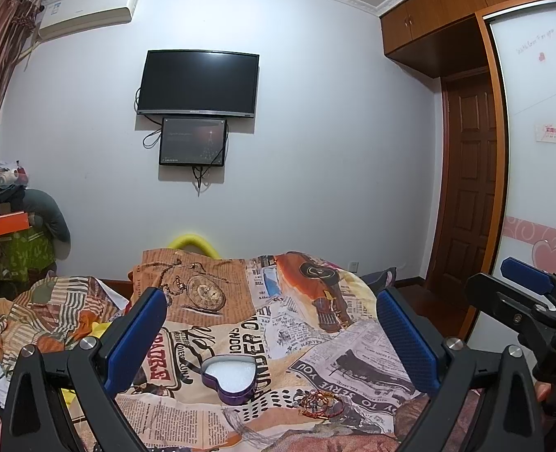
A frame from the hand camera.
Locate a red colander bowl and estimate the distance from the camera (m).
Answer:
Not in view
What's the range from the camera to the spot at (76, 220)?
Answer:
1.30 metres
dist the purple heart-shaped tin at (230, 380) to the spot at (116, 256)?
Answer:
1.47 metres
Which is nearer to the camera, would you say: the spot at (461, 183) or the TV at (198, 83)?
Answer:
The TV at (198, 83)
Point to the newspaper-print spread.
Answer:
(312, 331)
